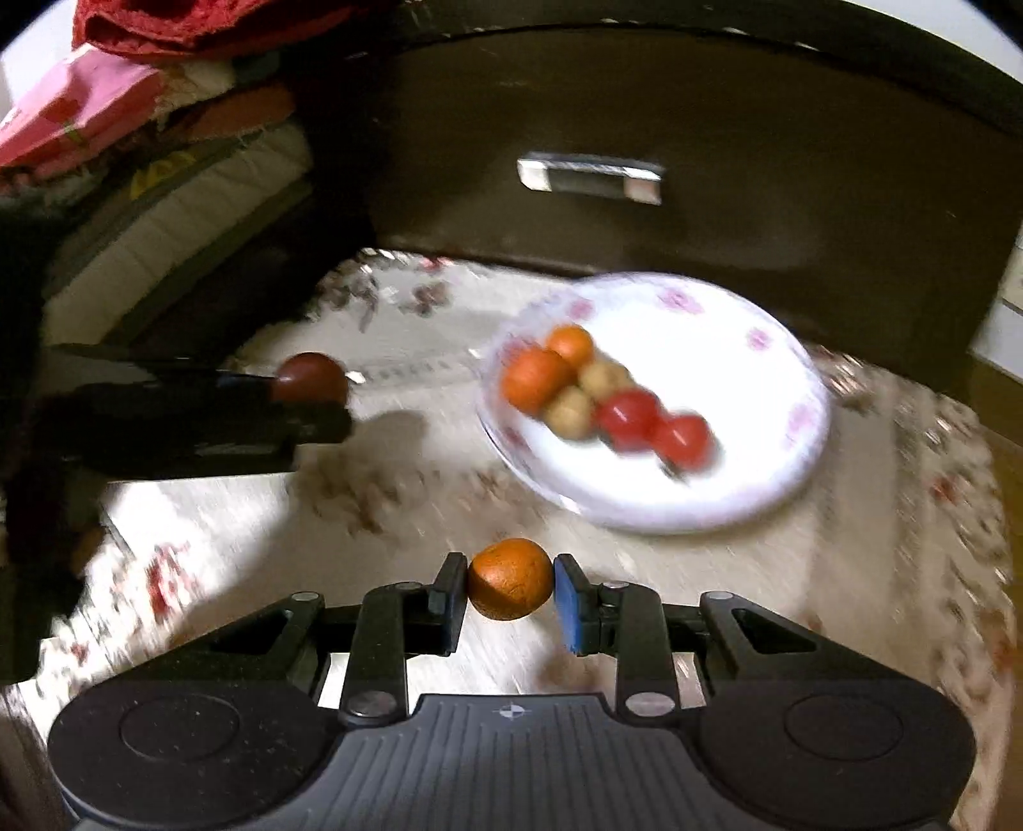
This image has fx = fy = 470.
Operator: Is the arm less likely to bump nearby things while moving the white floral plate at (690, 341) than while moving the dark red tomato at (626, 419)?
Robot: No.
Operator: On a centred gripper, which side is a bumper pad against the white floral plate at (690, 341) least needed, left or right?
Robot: Left.
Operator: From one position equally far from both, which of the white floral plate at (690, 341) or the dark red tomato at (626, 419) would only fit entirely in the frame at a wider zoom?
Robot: The white floral plate.
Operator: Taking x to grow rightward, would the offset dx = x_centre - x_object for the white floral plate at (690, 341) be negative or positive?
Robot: Negative.
